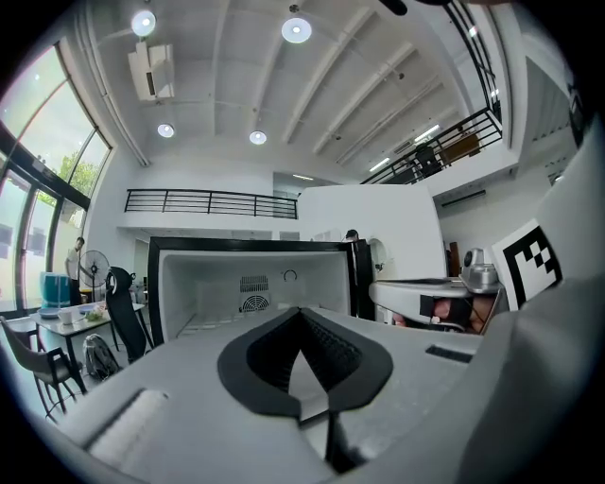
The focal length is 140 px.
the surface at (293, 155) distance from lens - 4.86 m.
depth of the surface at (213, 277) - 0.38 m.
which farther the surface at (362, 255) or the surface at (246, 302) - The surface at (246, 302).
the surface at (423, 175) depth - 2.73 m.
